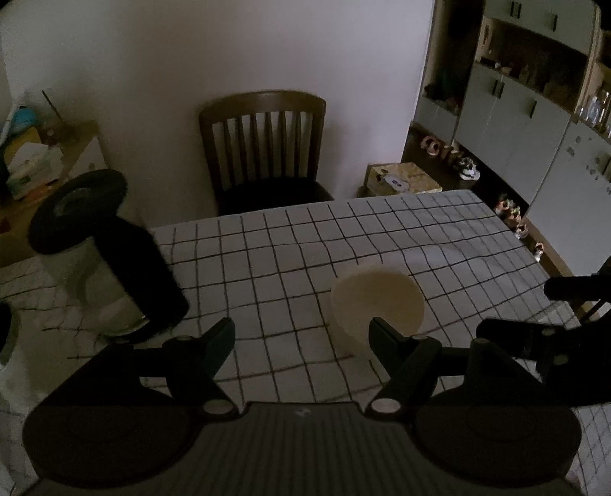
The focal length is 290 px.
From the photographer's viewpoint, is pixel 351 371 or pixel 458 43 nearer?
pixel 351 371

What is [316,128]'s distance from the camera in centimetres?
98.3

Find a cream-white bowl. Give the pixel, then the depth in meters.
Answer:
(376, 305), 0.318 meters

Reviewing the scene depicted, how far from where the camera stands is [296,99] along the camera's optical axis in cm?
90.0

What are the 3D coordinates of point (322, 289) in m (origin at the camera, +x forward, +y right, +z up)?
(0.378, 0.027, -0.046)

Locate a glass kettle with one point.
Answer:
(107, 267)

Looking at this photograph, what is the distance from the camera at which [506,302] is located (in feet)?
1.214

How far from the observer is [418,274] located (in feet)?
1.321

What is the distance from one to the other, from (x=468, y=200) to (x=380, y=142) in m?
0.736

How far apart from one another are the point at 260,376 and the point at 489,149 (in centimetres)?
242.3

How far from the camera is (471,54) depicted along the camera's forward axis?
1.721m

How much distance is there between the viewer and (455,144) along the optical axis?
2.235 meters

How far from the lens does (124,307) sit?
0.270 metres

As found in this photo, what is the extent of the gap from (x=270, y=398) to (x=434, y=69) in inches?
122.29

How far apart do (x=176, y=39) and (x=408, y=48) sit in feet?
2.795

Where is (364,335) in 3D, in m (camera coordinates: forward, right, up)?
(0.285, 0.064, -0.085)

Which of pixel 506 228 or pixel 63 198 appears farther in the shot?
pixel 506 228

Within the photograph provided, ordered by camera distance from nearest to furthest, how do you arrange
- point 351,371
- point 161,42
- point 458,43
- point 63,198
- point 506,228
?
1. point 63,198
2. point 351,371
3. point 506,228
4. point 161,42
5. point 458,43

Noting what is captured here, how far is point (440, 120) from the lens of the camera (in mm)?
2307
